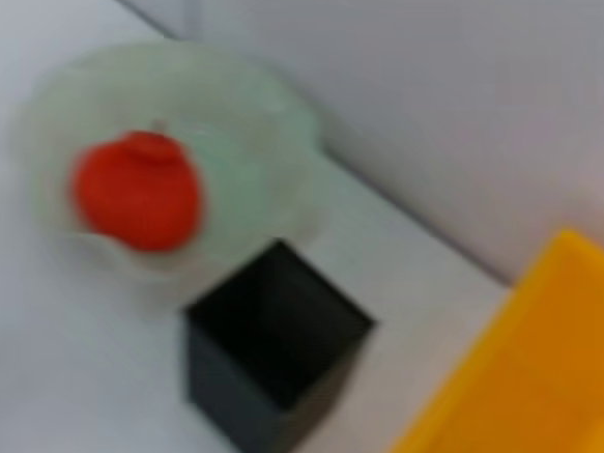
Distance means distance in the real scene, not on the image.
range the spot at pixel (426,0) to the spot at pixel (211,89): 19.1 cm
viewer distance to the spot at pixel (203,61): 49.5 cm
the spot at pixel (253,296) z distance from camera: 37.4 cm
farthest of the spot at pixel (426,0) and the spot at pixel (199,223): the spot at pixel (199,223)
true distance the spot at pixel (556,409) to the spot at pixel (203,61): 35.9 cm
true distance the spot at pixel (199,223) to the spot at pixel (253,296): 9.7 cm
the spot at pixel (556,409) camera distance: 41.6 cm
